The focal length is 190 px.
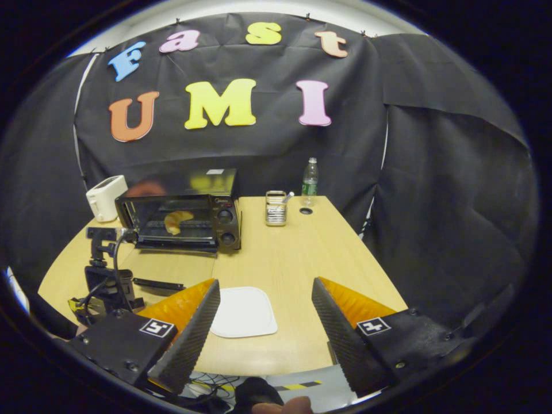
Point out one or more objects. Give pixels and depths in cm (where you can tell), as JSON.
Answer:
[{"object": "door handle", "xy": [158, 284], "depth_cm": 31.8}, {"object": "water bottle", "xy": [309, 181]}, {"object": "wire utensil holder", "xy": [275, 208]}, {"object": "oven", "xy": [182, 215], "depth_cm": 55.4}, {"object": "white plate", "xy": [244, 311], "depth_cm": 32.4}]

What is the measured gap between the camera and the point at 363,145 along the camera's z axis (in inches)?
36.18

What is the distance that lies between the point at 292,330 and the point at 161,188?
51.7 centimetres

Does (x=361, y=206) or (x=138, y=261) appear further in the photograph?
(x=361, y=206)

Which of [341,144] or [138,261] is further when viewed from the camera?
[341,144]

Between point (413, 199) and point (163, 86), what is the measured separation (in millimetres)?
1471

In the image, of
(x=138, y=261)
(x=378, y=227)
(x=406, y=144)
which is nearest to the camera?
(x=138, y=261)

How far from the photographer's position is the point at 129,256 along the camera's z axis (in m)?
0.421

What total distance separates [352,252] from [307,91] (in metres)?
0.876

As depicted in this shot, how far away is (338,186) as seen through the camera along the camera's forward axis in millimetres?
1017

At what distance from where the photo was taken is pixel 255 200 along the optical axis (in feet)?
2.737

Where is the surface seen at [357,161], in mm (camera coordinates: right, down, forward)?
(472, -295, 962)

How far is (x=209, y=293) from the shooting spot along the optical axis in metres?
0.115

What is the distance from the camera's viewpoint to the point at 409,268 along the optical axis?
0.777m

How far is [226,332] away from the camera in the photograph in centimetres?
27.0

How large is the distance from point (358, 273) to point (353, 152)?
78.2 centimetres

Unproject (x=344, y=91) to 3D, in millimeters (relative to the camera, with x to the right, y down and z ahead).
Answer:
(395, -726, 778)

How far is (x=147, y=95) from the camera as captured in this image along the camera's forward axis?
586 millimetres
